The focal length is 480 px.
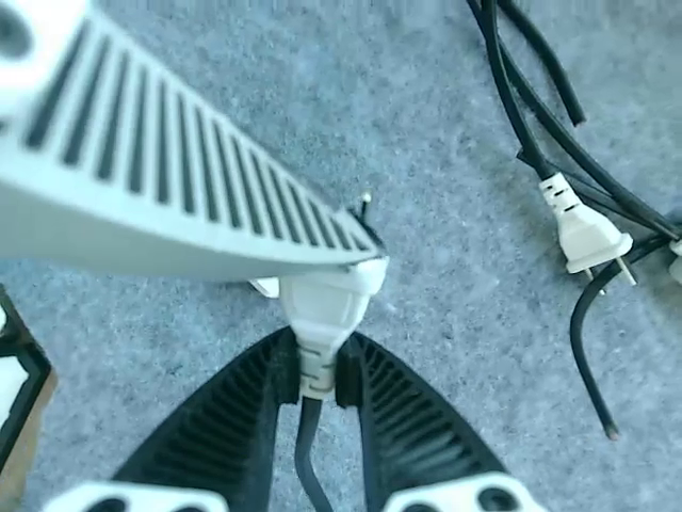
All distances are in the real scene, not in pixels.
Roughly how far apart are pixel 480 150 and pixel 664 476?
151 millimetres

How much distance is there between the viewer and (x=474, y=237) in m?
0.197

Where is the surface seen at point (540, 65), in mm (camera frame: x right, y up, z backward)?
(81, 81, -206)

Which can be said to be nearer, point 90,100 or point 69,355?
point 90,100

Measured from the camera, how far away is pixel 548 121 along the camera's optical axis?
0.657 feet

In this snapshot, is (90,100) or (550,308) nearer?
(90,100)

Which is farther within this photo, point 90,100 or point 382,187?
point 382,187

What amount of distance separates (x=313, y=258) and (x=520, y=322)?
0.470 feet

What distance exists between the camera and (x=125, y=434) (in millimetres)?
181

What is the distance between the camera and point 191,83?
19.5cm

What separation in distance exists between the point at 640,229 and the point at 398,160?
105mm

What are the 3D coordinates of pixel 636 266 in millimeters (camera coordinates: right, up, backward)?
(119, -4, -201)

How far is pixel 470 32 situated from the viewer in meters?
0.205

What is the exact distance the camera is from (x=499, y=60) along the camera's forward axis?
18.9cm

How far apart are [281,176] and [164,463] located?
52 millimetres

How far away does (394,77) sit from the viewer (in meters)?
0.201

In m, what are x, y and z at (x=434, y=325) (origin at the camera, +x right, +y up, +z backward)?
(0.033, -0.028, -0.192)

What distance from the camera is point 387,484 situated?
0.081 metres

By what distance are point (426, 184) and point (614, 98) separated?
9.1 centimetres

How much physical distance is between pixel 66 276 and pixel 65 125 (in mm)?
160

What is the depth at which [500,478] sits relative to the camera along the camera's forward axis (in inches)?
3.10
